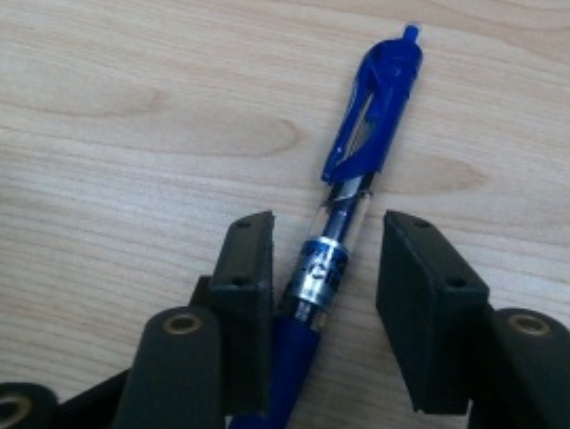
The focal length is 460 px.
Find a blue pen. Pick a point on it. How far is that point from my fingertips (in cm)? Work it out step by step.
Where the fingertips would meet: pixel (318, 258), depth ~ 11.2 cm
Blue pen: pixel (389, 66), depth ~ 11.8 cm
Forward = object depth - fingertip depth = 11.8 - 11.2 = 0.6 cm
Right of the fingertips ~ 1.9 cm
Down from the fingertips ~ -4.9 cm
Total distance = sqrt(forward**2 + right**2 + down**2) = sqrt(0.6**2 + 1.9**2 + (-4.9)**2) = 5.3 cm
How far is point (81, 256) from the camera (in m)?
0.116
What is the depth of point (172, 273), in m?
0.114
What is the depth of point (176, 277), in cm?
11.3
